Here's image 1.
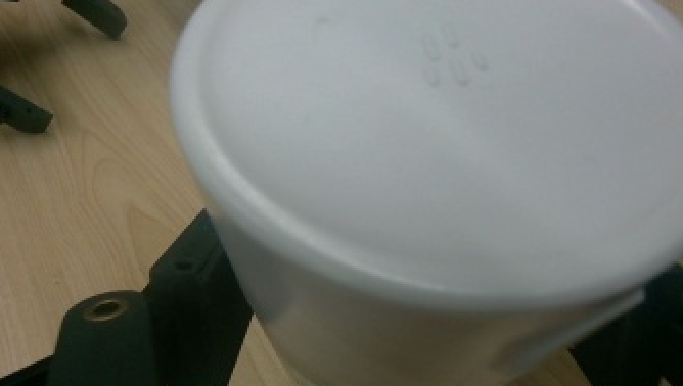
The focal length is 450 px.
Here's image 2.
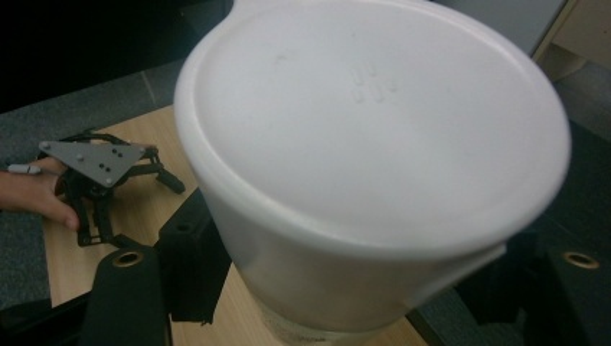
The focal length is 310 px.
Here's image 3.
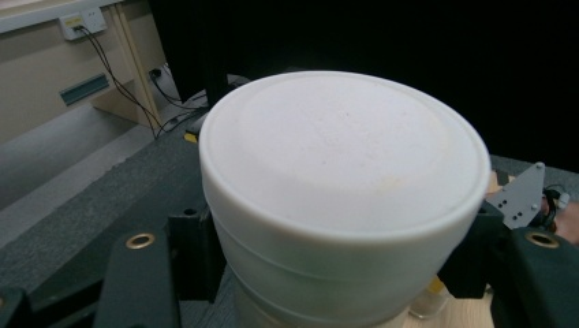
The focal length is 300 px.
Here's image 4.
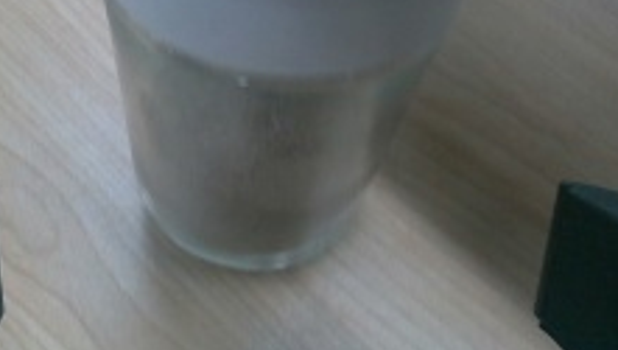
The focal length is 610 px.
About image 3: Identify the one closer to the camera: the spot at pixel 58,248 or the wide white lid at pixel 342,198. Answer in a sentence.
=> It looks like the wide white lid at pixel 342,198 is nearer.
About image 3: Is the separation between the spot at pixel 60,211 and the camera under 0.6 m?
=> No.
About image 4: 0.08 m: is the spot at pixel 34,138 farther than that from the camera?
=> Yes.
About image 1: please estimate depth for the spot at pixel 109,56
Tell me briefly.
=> 0.302 m from the camera.
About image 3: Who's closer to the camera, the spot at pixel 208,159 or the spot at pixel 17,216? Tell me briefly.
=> the spot at pixel 208,159
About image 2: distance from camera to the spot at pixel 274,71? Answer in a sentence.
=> The spot at pixel 274,71 sits about 0.061 m away.
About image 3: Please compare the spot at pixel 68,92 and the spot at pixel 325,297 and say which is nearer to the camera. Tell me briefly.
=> the spot at pixel 325,297
